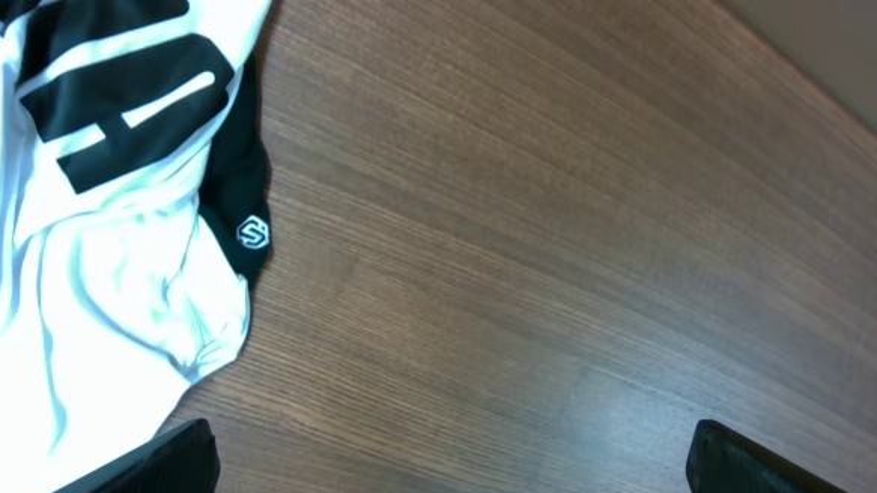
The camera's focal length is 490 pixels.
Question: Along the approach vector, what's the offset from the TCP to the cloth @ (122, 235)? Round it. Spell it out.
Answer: thirteen centimetres

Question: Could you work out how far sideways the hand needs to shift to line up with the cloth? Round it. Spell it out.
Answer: left fifteen centimetres

